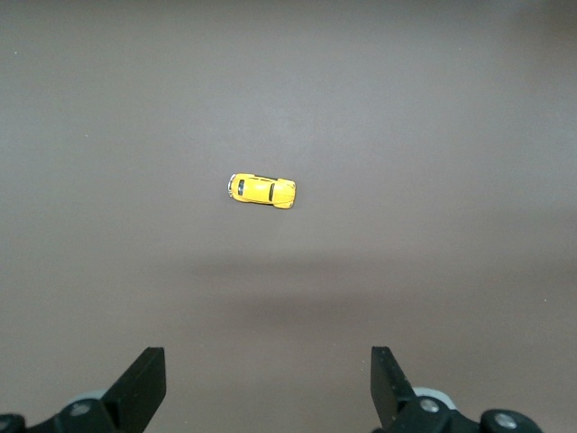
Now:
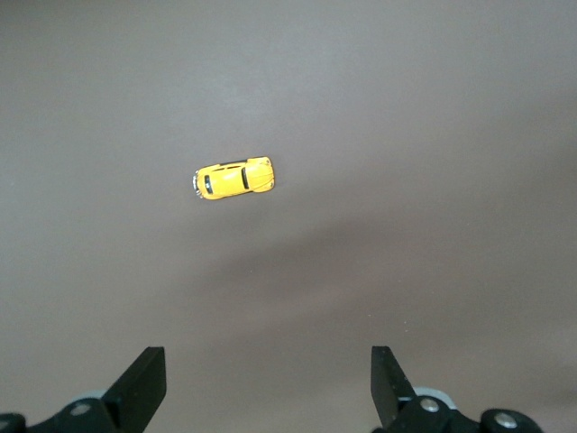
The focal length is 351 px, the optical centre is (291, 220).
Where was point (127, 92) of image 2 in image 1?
[203, 97]
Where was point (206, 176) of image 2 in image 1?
[242, 180]
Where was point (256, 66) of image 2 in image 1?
[309, 110]
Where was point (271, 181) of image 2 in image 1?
[291, 202]
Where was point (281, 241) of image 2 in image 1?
[283, 254]
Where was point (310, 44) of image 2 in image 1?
[356, 108]
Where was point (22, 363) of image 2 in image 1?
[27, 286]
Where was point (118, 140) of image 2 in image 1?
[182, 130]
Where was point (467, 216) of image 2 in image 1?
[442, 283]
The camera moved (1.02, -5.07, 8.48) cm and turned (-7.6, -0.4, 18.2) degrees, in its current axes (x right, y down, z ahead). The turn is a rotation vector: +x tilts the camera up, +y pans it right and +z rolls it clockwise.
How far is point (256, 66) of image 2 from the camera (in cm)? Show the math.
Same point in image 1: (309, 110)
Lens distortion: small
With the camera's turn undone = (309, 110) rotated by (7.6, 0.4, -18.2) degrees = (268, 57)
Disparity in x = 268 - 256 = 12 px
Pixels from centre = 268 - 291 = -23 px
Depth = (focal length · move right - pixels from centre · move ahead) / disparity = (351 · 1.02 - (-23) · 8.48) / 12 = (358.02 - (-195.04)) / 12 = 553.06 / 12 = 46.1 cm
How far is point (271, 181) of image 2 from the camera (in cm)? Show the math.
Same point in image 1: (291, 202)
Lens distortion: small
With the camera's turn undone = (291, 202) rotated by (7.6, 0.4, -18.2) degrees = (280, 156)
Disparity in y = 156 - 181 = -25 px
Pixels from centre = 156 - 220 = -64 px
Depth = (focal length · move down - pixels from centre · move ahead) / disparity = (351 · (-5.07) - (-64) · 8.48) / (-25) = (-1779.57 - (-542.72)) / (-25) = -1236.85 / (-25) = 49.5 cm
